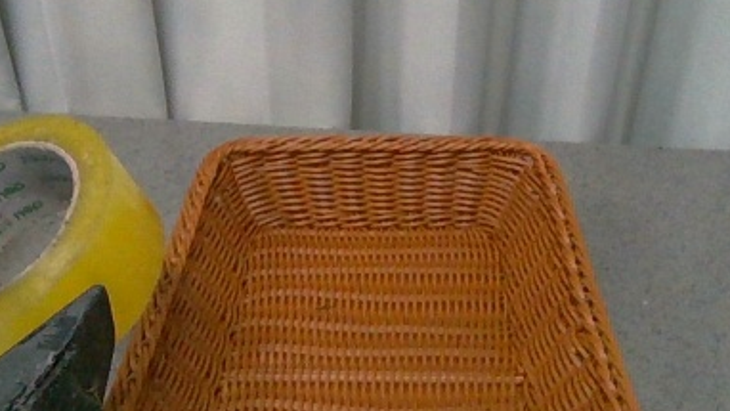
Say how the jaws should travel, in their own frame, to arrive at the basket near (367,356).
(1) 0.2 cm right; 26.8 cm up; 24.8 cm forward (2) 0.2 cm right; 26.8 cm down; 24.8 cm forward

(2) 0.2 cm right; 26.8 cm down; 24.8 cm forward

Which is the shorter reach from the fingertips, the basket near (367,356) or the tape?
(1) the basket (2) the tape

(2) the tape

